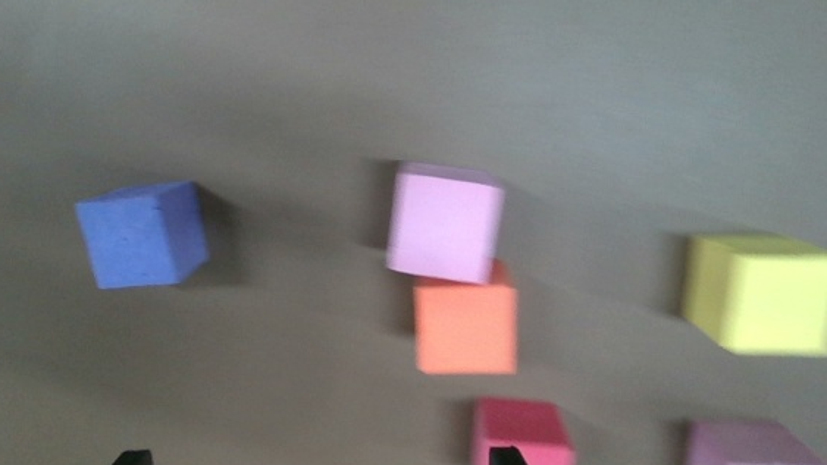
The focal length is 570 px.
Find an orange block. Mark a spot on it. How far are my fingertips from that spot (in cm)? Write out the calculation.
Where the fingertips would meet: at (323, 455), depth: about 16.4 cm
Orange block: at (466, 320), depth: about 36.1 cm
Forward = object depth - fingertip depth = 36.1 - 16.4 = 19.7 cm
Right of the fingertips: about 7.8 cm
Down from the fingertips: about -1.4 cm
Distance = sqrt(forward^2 + right^2 + down^2) = sqrt(19.7^2 + 7.8^2 + (-1.4)^2) = 21.2 cm
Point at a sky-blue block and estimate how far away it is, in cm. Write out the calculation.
Pixel: (143, 232)
Edges: (87, 247), (201, 226)
Apparent size = sqrt((201 - 87)^2 + (247 - 226)^2) = 116 px
True size: about 7.8 cm
Depth = focal length * true size / apparent size = 570 * 7.8 / 116 = 38.3 cm
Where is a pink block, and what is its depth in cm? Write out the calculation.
Pixel: (447, 209)
Edges: (393, 215), (497, 230)
Apparent size = sqrt((497 - 393)^2 + (230 - 215)^2) = 105 px
True size: about 6.4 cm
Depth = focal length * true size / apparent size = 570 * 6.4 / 105 = 34.7 cm
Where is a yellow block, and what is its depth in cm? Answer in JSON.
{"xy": [757, 286], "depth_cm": 34.2}
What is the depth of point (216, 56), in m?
0.395
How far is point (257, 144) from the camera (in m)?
0.409
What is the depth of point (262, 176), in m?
0.415
